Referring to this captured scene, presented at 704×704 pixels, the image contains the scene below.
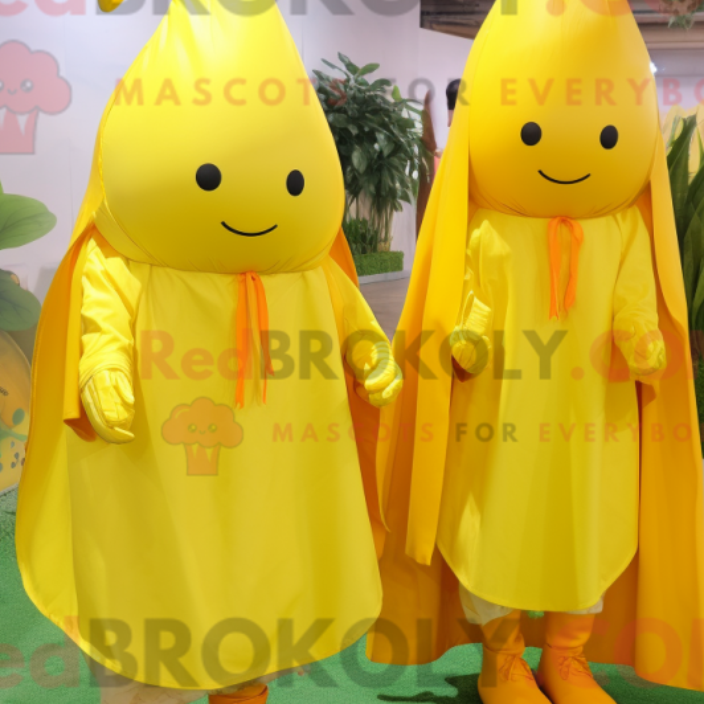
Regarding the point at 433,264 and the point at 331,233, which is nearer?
the point at 331,233

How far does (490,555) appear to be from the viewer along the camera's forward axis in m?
1.69

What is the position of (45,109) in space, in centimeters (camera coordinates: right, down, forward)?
(-106, -84, 317)

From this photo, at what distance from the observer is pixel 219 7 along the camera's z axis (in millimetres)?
1353

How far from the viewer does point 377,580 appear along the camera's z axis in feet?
4.97

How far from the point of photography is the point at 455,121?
169cm

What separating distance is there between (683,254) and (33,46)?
2255 mm

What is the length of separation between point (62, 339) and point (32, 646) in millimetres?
1131

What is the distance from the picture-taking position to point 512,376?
66.2 inches

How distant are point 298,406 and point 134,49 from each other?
98.5 inches

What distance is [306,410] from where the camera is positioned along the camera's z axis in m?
1.45

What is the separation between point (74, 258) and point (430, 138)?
3.68 m

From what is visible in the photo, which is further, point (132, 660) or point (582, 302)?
point (582, 302)

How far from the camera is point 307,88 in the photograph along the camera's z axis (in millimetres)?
1396

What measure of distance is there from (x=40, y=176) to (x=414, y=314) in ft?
6.29

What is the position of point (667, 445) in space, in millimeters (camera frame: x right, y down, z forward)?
(637, 188, 1764)

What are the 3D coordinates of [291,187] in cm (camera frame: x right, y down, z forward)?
(-9, -24, 134)

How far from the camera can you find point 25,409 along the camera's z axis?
319 cm

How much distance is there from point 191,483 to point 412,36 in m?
4.45

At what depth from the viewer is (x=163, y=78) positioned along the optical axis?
133 centimetres

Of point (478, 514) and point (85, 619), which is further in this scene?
point (478, 514)
